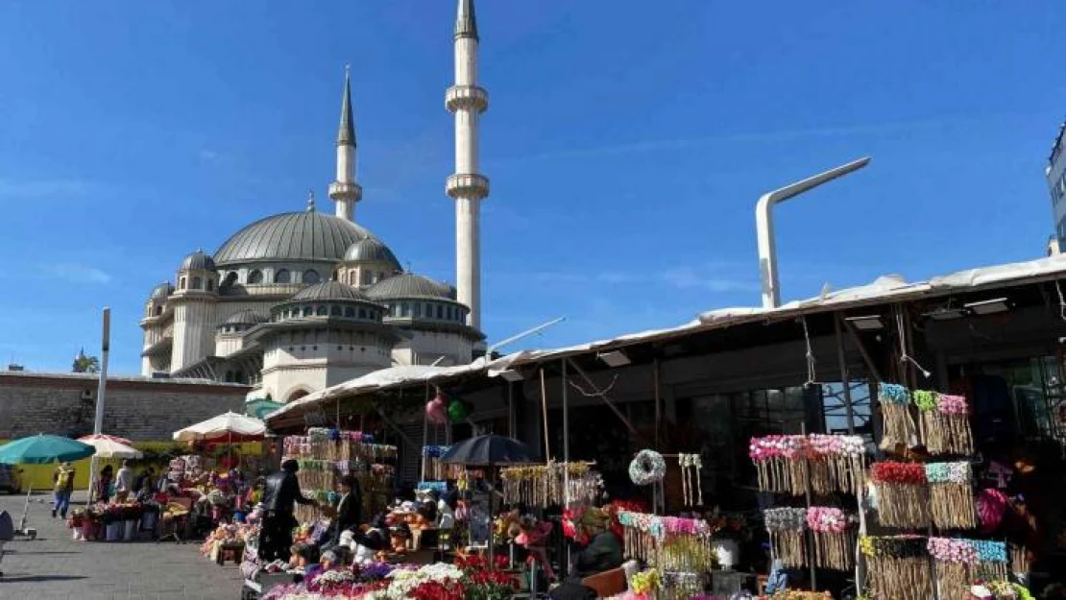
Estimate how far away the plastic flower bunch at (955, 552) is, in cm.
535.9
